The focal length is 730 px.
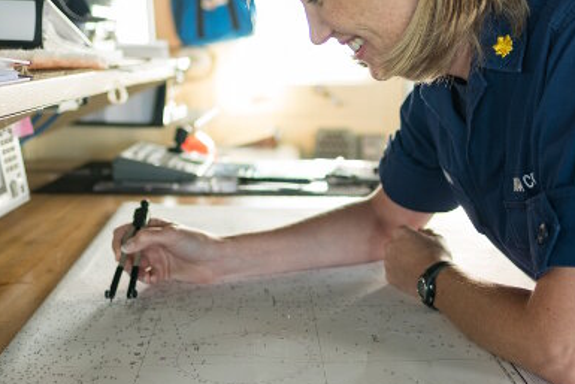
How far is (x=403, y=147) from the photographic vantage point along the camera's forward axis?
4.22 ft

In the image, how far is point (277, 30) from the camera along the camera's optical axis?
14.2ft

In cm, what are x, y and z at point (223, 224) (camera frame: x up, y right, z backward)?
(-7, -13, -153)

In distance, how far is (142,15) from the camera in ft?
9.66

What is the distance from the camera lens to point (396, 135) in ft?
4.29

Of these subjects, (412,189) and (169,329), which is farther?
(412,189)

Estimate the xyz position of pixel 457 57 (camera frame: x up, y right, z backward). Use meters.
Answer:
(0.19, 0.24, -1.01)

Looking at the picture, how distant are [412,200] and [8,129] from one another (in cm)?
84

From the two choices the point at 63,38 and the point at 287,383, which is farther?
the point at 63,38

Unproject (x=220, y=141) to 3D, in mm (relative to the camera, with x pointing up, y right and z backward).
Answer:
(305, -395, -4386)

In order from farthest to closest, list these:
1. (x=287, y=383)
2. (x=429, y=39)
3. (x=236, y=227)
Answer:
(x=236, y=227)
(x=429, y=39)
(x=287, y=383)

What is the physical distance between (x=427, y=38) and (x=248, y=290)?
469 millimetres

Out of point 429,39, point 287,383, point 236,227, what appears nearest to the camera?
point 287,383

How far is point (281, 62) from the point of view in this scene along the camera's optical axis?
4.34m

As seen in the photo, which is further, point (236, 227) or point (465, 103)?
point (236, 227)

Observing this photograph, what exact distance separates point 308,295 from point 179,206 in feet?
2.22

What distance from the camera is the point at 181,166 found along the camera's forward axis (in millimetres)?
2062

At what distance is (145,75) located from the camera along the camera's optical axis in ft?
5.29

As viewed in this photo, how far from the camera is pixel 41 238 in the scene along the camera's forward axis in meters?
1.48

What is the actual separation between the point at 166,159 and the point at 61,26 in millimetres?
710

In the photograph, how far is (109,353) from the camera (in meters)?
0.90

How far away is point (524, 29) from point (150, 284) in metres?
0.68

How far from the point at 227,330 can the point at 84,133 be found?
2071 millimetres
